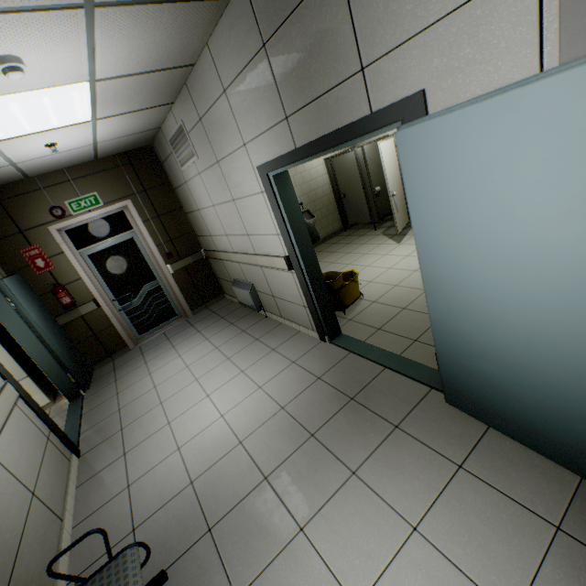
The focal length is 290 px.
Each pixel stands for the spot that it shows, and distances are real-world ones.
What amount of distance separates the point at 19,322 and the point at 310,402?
169 inches

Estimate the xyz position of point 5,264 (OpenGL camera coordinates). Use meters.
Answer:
(-4.52, 0.45, -4.60)

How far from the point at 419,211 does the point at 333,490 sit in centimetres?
195

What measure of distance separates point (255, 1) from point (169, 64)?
1.19 meters

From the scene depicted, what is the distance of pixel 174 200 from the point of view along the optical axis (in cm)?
579

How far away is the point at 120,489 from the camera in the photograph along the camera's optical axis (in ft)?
8.97

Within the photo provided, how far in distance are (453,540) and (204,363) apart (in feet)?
11.4

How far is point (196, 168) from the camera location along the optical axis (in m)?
4.34

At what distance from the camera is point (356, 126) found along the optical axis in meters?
1.85

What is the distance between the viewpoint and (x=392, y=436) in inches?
89.7

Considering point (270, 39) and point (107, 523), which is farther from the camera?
point (107, 523)

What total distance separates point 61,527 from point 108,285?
13.3ft

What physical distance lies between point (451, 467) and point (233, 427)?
1.94 metres

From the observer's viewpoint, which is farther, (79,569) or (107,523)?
(107,523)

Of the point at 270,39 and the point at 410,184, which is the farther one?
the point at 270,39

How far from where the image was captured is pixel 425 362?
2848mm

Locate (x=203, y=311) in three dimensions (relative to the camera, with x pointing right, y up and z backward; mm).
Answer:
(-1921, -404, -6305)

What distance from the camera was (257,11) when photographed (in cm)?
204

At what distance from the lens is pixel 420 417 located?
2.34 metres

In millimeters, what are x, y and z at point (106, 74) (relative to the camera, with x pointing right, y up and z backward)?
(-1605, 1881, -2523)

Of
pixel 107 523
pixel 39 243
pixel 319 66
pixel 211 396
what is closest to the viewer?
pixel 319 66

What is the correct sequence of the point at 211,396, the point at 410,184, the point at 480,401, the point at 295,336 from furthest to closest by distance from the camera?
1. the point at 295,336
2. the point at 211,396
3. the point at 480,401
4. the point at 410,184

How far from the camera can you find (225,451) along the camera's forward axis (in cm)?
270
